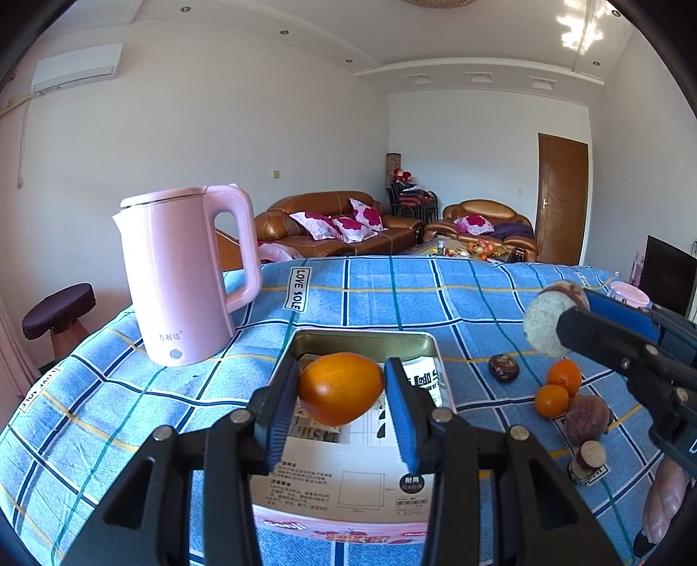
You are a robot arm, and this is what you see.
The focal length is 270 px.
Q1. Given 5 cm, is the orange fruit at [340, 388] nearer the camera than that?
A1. no

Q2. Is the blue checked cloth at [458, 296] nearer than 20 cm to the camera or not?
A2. no

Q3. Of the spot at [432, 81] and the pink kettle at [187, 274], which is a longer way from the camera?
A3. spot at [432, 81]

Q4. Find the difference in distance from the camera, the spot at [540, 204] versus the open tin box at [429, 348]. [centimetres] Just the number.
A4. 283.1

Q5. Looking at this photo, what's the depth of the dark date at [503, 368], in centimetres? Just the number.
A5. 25.2

